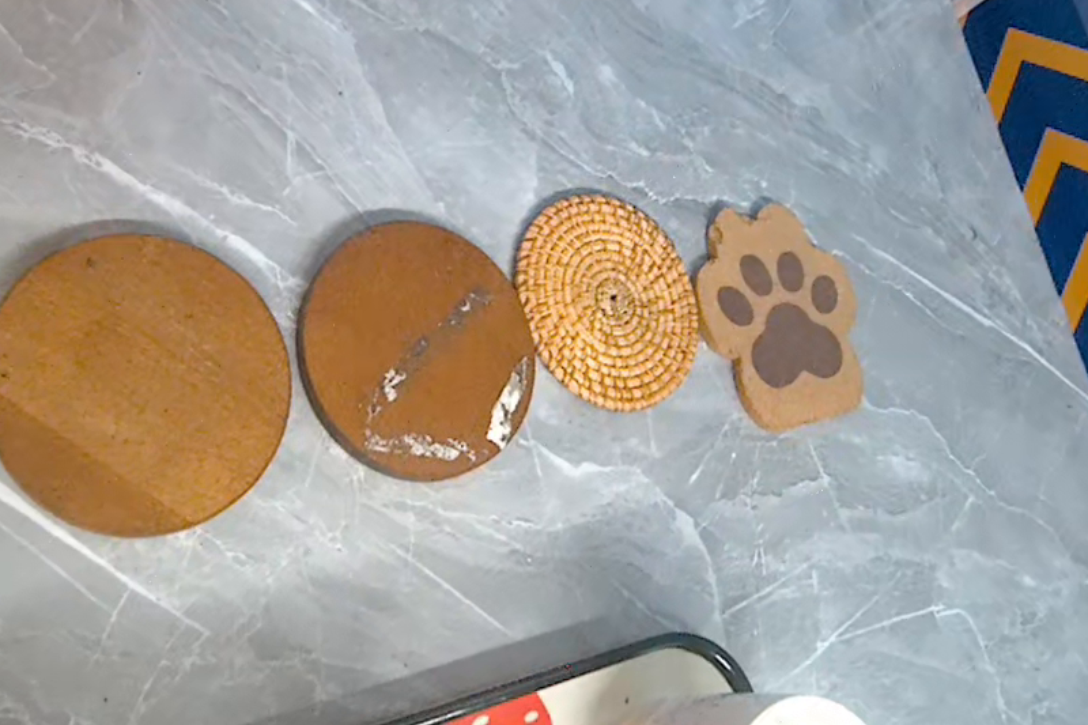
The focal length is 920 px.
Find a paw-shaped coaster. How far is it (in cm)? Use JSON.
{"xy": [774, 289], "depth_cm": 51.2}
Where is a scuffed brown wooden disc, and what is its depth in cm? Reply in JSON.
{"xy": [131, 357], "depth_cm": 34.3}
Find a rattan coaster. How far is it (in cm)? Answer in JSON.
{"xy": [601, 278], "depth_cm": 46.3}
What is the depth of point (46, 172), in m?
0.361
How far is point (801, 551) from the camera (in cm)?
47.8
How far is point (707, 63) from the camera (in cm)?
55.1
